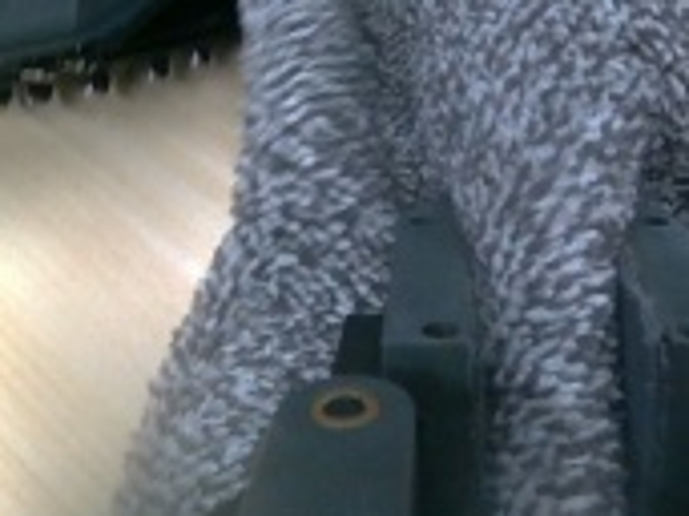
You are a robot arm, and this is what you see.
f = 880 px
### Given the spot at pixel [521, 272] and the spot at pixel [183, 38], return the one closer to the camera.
The spot at pixel [521, 272]

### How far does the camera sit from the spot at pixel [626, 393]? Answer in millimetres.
69 millimeters

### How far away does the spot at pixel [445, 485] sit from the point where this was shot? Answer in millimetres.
64 millimeters

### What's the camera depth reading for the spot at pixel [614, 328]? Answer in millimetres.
71 millimeters

